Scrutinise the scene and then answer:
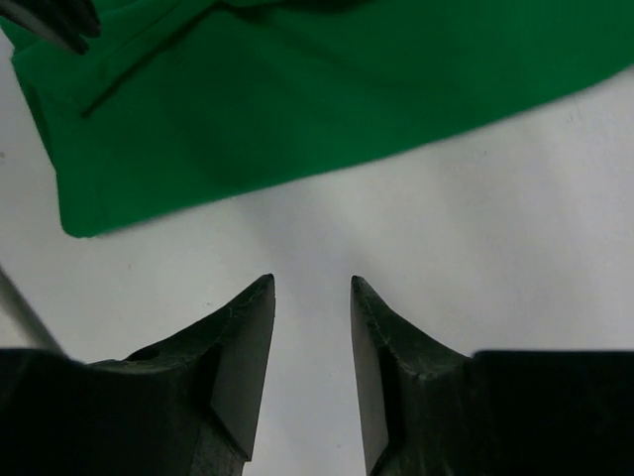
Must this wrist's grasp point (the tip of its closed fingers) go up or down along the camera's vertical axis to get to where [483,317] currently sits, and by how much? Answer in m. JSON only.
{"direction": "down", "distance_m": 0.039}

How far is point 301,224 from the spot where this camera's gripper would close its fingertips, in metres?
0.112

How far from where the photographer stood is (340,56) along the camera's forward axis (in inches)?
8.95

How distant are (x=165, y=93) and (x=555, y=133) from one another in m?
0.243

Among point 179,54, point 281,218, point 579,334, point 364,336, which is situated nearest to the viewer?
point 364,336

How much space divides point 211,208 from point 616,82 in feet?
0.885

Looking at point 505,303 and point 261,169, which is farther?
point 505,303

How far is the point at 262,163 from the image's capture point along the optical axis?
24.2 cm

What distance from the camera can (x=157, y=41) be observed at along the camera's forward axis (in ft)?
0.702

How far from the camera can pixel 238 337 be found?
0.091 meters

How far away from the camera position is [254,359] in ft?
0.365

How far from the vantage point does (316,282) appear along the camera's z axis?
0.266m

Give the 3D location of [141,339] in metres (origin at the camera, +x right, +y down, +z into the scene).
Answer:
(-0.130, 0.073, 0.274)

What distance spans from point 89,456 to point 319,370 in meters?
0.251

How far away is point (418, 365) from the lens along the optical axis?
68mm

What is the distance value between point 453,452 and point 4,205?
310 mm

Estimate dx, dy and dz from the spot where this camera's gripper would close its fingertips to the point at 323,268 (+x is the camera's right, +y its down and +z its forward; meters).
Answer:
(0.004, 0.003, 0.115)

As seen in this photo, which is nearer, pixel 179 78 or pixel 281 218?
pixel 179 78

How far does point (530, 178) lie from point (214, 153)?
0.668ft

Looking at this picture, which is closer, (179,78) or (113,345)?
(179,78)

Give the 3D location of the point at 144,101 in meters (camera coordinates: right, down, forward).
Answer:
(-0.107, -0.079, 0.228)

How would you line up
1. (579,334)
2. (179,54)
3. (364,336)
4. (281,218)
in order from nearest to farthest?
(364,336)
(179,54)
(281,218)
(579,334)

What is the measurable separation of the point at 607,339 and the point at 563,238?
0.286 feet

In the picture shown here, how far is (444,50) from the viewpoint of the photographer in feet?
0.748

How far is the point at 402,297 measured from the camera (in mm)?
270

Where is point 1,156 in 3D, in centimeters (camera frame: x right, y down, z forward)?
(-20.6, -5.1, 24.5)

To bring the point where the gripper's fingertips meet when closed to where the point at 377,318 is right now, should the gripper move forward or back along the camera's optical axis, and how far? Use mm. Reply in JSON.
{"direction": "back", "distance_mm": 51}
